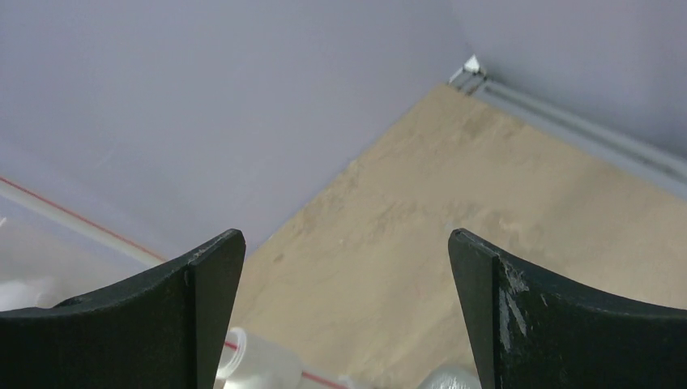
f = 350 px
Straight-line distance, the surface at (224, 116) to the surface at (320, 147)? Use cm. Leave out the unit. 16.1
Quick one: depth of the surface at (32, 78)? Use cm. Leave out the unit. 43.1
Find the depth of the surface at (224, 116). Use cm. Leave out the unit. 52.4
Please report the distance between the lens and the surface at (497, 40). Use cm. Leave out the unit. 47.9
